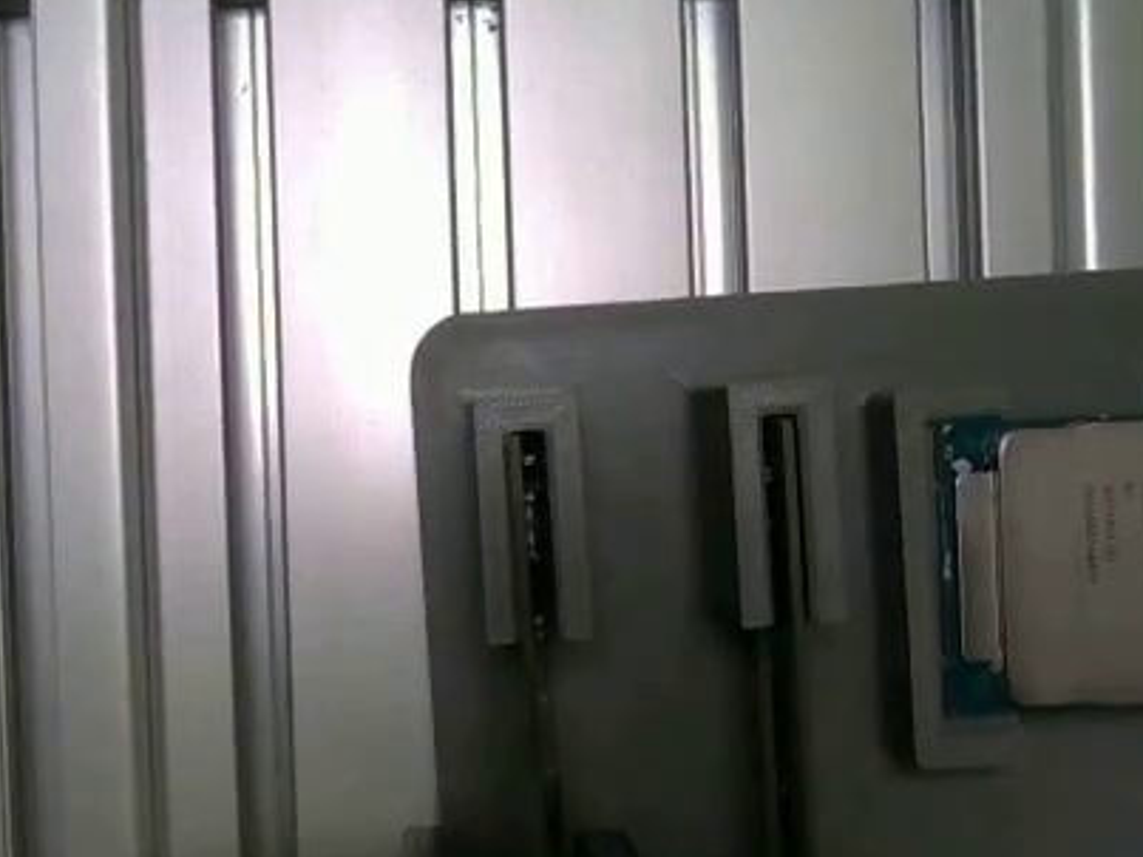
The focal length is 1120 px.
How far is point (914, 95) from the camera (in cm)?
18.5
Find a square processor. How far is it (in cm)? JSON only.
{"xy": [1118, 571], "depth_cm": 16.7}
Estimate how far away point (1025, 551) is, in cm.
16.7
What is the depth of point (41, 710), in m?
0.189
